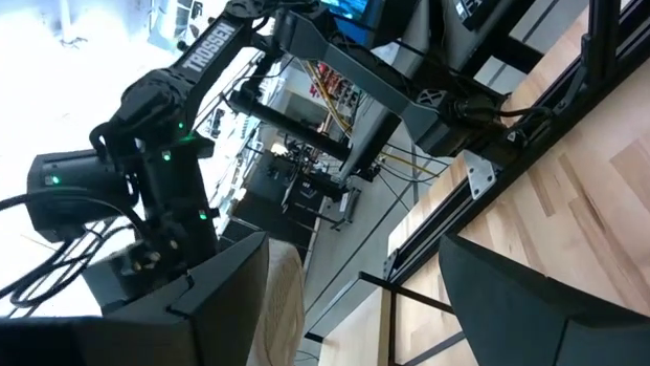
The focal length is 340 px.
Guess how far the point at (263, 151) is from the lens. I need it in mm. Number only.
4766
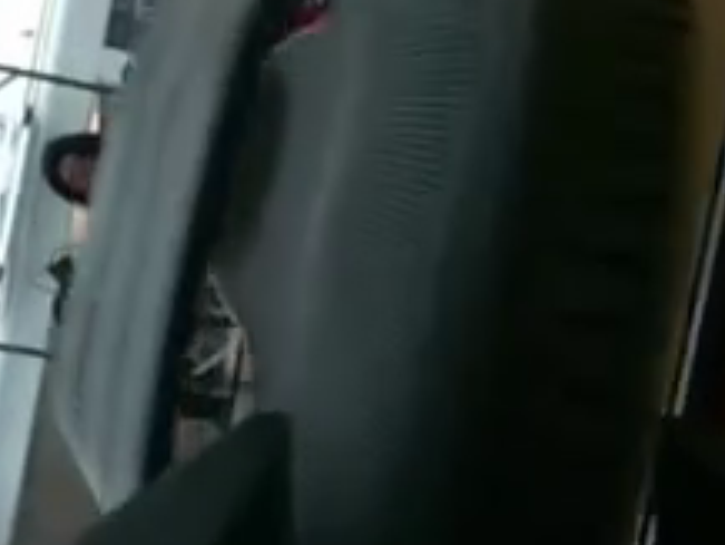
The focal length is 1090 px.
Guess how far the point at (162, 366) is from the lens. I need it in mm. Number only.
132
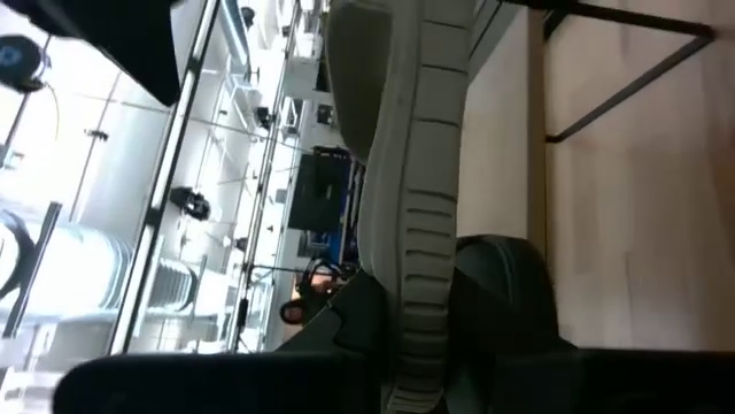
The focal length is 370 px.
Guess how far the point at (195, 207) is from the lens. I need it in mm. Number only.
4493
